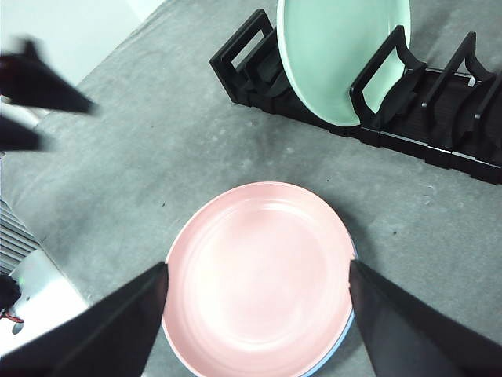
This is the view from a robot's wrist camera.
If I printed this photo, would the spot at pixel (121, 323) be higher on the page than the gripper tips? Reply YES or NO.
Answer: NO.
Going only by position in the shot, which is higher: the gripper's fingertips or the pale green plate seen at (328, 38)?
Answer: The pale green plate seen at (328, 38) is higher in the shot.
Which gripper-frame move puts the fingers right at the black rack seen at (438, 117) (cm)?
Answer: Shift 18.6 centimetres right, 0.7 centimetres up and 26.4 centimetres forward.
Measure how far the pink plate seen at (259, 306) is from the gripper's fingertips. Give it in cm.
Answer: Looks like 23.9 centimetres.
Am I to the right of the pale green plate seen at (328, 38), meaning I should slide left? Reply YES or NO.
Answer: NO
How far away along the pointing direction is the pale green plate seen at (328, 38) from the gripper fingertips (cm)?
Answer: Around 30.8 centimetres to go.
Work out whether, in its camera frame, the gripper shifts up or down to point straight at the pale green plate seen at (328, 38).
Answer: Up, in the image.
